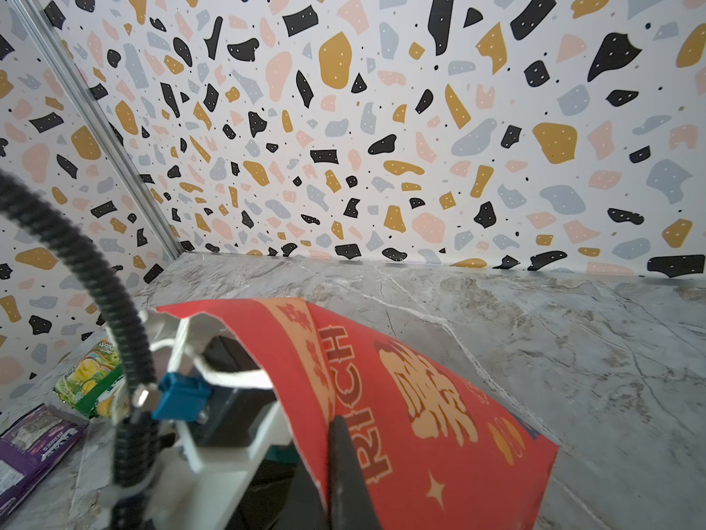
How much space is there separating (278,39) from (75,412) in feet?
2.108

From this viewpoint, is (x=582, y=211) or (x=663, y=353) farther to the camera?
(x=582, y=211)

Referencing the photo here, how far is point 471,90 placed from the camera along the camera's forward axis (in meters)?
0.414

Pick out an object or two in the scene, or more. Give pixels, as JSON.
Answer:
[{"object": "paper bag", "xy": [415, 413]}]

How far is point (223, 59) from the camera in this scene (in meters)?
0.483

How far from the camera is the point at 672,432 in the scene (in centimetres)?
31.0

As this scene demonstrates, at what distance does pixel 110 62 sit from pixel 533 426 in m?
0.881

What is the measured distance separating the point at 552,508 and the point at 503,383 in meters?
0.115

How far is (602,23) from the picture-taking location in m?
0.344

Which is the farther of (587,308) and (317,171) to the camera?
(317,171)

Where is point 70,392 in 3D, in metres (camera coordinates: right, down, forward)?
(-0.456, 0.192, 0.441)

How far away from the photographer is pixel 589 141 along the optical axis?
16.03 inches

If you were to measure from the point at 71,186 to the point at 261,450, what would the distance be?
0.788 metres

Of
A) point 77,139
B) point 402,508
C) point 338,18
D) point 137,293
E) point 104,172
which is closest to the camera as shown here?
point 402,508

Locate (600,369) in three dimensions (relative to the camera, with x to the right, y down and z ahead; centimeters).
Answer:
(28.1, 11.2, 36.5)

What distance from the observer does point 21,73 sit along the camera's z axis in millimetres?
514

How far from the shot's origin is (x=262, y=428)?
0.118m

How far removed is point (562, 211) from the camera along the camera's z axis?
46.7cm
